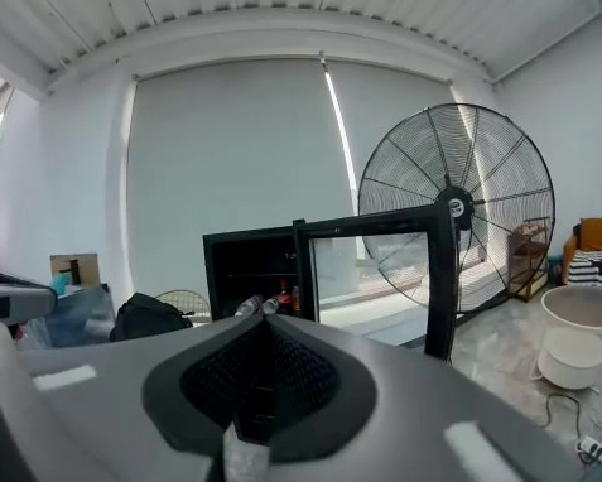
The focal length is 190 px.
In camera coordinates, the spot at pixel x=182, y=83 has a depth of 113 centimetres.
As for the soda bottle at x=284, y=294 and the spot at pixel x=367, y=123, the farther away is the spot at pixel x=367, y=123.
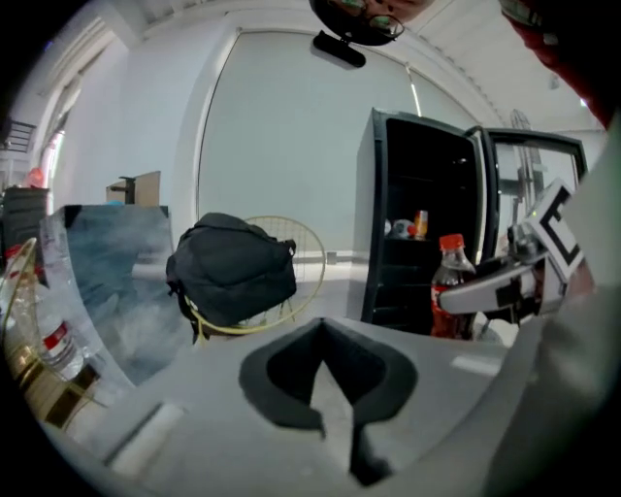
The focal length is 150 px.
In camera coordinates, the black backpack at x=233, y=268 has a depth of 38 centimetres.
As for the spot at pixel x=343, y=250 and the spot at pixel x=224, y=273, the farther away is the spot at pixel x=343, y=250.
